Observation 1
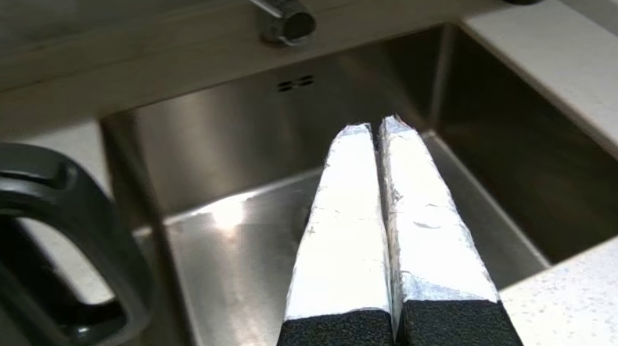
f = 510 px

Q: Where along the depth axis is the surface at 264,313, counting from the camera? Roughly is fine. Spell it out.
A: Sixty-five centimetres.
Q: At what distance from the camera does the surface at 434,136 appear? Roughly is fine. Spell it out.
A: Eighty-five centimetres.
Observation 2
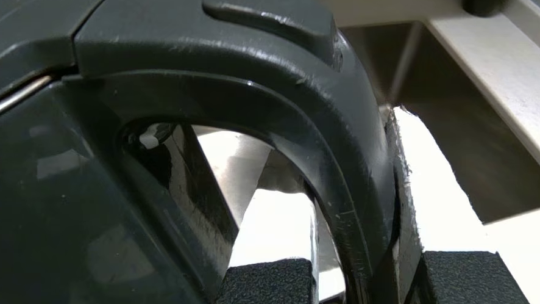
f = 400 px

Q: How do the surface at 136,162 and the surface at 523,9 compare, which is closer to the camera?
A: The surface at 136,162.
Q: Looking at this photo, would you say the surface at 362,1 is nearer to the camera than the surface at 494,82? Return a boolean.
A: False
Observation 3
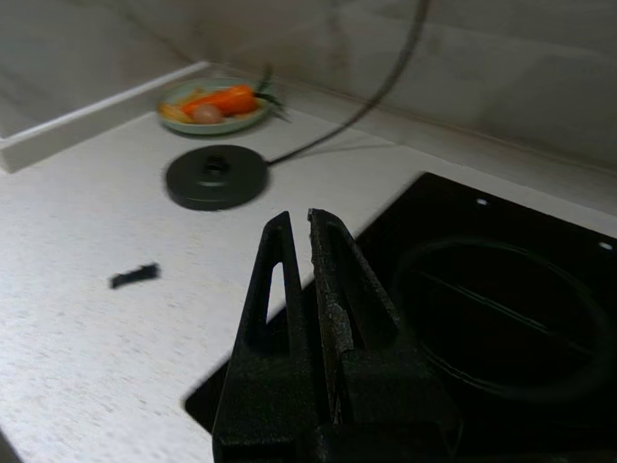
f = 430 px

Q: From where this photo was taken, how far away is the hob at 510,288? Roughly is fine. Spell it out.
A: Forty-three centimetres.
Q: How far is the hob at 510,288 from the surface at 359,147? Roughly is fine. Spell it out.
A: Twenty-nine centimetres.
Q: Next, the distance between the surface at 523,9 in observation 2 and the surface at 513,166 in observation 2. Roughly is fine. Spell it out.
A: Thirty-one centimetres.
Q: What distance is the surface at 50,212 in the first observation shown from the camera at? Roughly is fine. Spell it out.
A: Twenty-two centimetres.
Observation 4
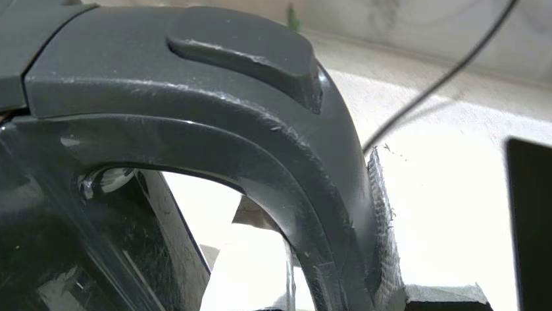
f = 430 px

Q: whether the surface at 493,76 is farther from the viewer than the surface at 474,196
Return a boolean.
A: True
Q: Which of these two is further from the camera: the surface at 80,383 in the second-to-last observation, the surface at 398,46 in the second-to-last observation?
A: The surface at 398,46 in the second-to-last observation.
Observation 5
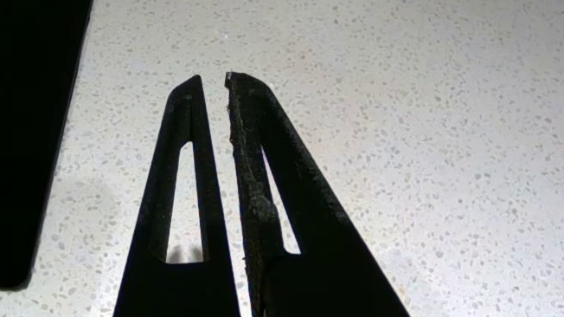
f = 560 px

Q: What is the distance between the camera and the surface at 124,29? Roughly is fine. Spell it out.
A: Thirty-eight centimetres.
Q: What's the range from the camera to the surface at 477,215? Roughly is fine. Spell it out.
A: Thirty-five centimetres.
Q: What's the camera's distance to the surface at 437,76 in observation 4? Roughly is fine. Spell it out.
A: Fifty-six centimetres.
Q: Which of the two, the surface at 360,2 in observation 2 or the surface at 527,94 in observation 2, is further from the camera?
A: The surface at 360,2 in observation 2.
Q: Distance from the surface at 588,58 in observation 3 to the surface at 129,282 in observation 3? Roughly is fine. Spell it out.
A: Fifty-five centimetres.
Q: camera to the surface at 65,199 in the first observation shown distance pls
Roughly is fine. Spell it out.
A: Twenty-two centimetres.
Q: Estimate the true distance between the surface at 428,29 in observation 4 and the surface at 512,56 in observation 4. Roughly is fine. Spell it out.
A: Eleven centimetres.
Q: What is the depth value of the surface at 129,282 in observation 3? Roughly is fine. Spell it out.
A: Forty-three centimetres.
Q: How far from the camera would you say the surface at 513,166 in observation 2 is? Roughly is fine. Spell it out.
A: Fifty-two centimetres.
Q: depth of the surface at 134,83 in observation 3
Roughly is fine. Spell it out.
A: Seventy centimetres.
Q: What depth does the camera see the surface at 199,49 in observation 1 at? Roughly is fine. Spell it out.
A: Sixty-eight centimetres.
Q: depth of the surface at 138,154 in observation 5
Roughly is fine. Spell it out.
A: Thirty-three centimetres.
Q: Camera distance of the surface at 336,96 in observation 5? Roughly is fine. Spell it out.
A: Thirty-eight centimetres.
